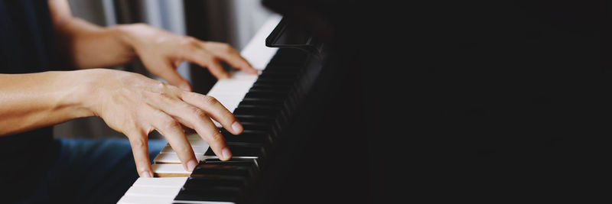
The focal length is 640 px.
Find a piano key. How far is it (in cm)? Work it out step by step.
Position in the image: (215, 182)
Opposite edges: (183, 185), (247, 181)
Size in the image = √((247 − 183)² + (185 − 181)²) = 64 px
Actual size ≈ 8.3 cm
Depth = focal length × actual size / size in the image = 640 × 8.3 / 64 = 83.0 cm
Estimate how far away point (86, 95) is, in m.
0.913
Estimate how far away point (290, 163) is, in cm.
91.5
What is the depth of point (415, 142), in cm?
78.4
